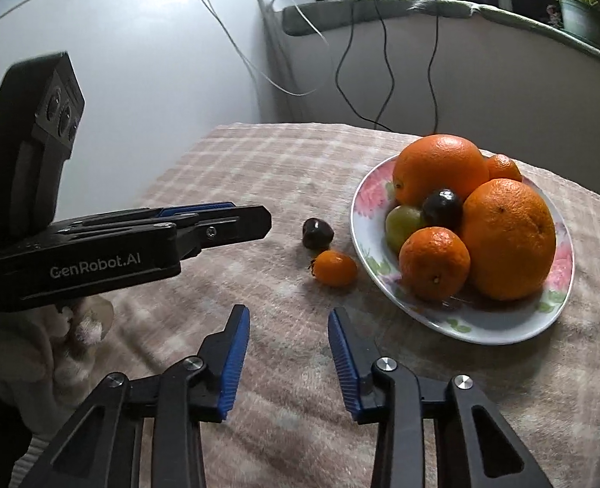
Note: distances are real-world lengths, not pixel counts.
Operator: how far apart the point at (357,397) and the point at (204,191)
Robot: 286 millimetres
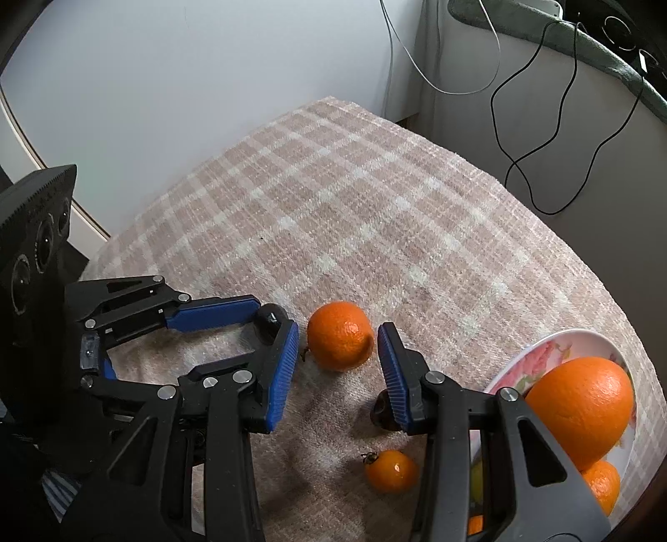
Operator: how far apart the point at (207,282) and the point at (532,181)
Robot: 525 millimetres
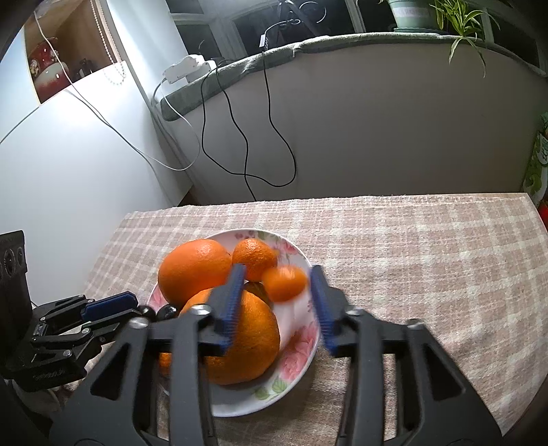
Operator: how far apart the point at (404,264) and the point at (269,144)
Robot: 441 millimetres
